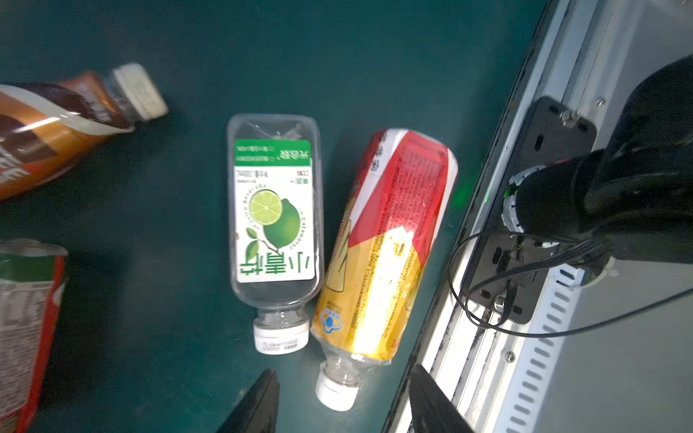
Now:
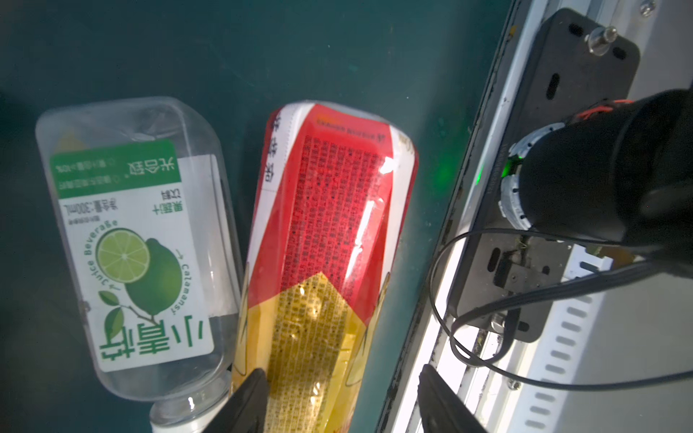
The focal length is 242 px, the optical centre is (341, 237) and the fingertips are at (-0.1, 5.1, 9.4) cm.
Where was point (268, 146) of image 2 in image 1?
[375, 150]
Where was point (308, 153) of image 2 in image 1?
[402, 156]
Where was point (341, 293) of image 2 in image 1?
[412, 242]
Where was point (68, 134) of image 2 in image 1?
[247, 128]
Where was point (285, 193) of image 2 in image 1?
[386, 177]
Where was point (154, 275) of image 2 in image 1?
[282, 222]
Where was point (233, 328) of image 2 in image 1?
[325, 267]
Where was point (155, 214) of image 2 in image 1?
[290, 184]
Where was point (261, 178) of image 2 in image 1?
[367, 168]
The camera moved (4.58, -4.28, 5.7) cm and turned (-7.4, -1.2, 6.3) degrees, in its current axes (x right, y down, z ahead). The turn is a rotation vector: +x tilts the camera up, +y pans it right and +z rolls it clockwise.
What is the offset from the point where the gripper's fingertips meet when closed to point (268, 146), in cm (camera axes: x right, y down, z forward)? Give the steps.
Match in image 1: (375, 150)
Lens distortion: small
With the camera's turn undone = (375, 150) rotated by (7.4, 1.2, -6.3) degrees = (370, 109)
Shift in x = 370 - 268 = 102 px
Pixels from centre = 370 - 341 = 29 px
Depth = (focal length * move right - pixels from centre * move ahead) / shift = (242 * 4.58 - 29 * 5.7) / 102 = (1108.36 - 165.3) / 102 = 943.06 / 102 = 9.2 cm
Right of the camera: about -2.8 cm
Down from the camera: about -3.3 cm
Offset = (right, down, depth) - fingertips = (-2.8, -3.3, 9.2) - (-0.1, 5.1, 9.4) = (-2.7, -8.4, -0.2) cm
Would closing now pinch that exact spot? no
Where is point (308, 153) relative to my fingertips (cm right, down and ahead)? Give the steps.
Match in image 1: (402, 156)
Lens distortion: small
With the camera's turn undone = (402, 156) rotated by (7.4, 1.2, -6.3) degrees = (399, 112)
Shift in x = 399 - 308 = 91 px
Pixels from centre = 399 - 341 = 58 px
Depth = (focal length * move right - pixels from centre * move ahead) / shift = (242 * 4.58 - 58 * 5.7) / 91 = (1108.36 - 330.6) / 91 = 777.76 / 91 = 8.5 cm
Right of the camera: about -1.2 cm
Down from the camera: about -2.8 cm
Offset = (right, down, depth) - fingertips = (-1.2, -2.8, 8.5) - (-0.1, 5.1, 9.4) = (-1.1, -7.9, -0.9) cm
Would closing now pinch that exact spot? no
